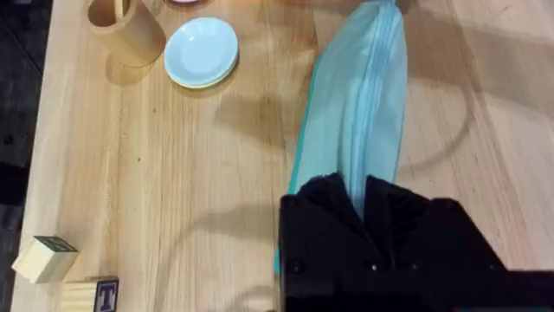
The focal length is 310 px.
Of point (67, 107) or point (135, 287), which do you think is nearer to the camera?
point (135, 287)

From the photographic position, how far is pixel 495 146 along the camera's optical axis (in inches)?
10.58

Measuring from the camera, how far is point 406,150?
10.97 inches

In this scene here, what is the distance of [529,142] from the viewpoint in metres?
0.27

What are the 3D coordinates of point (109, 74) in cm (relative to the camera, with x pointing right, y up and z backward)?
(-18.3, 9.4, -35.0)

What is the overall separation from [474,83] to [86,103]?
39.1cm

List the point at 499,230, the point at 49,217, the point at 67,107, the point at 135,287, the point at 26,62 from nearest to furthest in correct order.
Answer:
the point at 499,230
the point at 135,287
the point at 49,217
the point at 67,107
the point at 26,62

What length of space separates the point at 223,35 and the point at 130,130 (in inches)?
5.43

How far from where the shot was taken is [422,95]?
11.45 inches

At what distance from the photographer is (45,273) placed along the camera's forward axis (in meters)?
0.27

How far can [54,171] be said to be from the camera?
325mm

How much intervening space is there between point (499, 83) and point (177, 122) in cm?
30.6

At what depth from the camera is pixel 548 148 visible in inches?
10.33

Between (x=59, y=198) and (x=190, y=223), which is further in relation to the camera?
(x=59, y=198)

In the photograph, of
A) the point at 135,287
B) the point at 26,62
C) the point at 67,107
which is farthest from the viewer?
the point at 26,62

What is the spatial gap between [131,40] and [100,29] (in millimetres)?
27

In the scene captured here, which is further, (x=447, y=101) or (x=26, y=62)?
(x=26, y=62)

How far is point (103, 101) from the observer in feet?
1.12

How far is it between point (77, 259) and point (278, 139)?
8.62 inches

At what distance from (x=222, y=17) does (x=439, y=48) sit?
0.741 ft

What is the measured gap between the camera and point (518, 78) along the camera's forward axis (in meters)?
0.28

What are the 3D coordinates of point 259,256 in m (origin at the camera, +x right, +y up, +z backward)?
(-0.013, -0.084, -0.271)

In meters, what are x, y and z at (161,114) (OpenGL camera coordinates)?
(-0.117, 0.046, -0.325)
